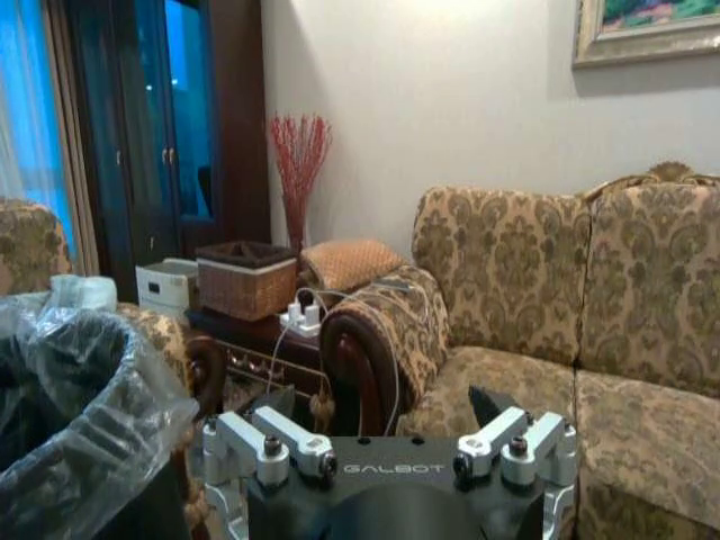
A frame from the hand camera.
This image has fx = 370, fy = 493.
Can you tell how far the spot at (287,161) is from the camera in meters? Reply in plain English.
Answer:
Depth: 2.13 m.
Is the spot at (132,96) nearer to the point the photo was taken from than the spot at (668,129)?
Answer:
nope
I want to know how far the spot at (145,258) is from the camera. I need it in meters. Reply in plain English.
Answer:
The camera is 2.54 m from the spot at (145,258).
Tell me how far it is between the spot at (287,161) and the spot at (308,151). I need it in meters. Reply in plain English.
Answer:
It comes to 0.14 m.
